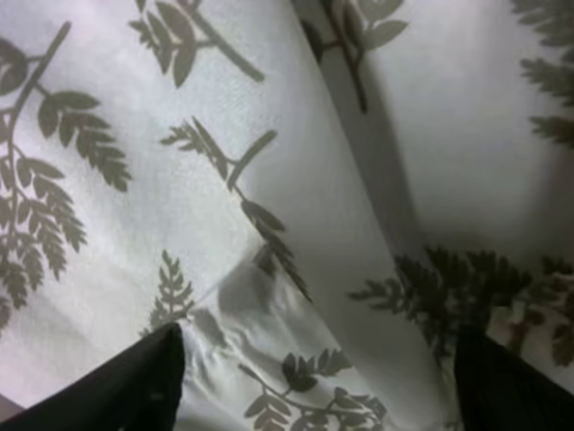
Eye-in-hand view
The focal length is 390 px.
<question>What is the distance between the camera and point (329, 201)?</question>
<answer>Approximately 9.1 cm</answer>
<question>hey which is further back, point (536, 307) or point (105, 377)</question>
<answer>Point (536, 307)</answer>
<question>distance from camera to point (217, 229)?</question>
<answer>Approximately 10.9 cm</answer>
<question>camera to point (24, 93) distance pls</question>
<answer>Approximately 10.3 cm</answer>
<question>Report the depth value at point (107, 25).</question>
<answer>Approximately 9.2 cm</answer>
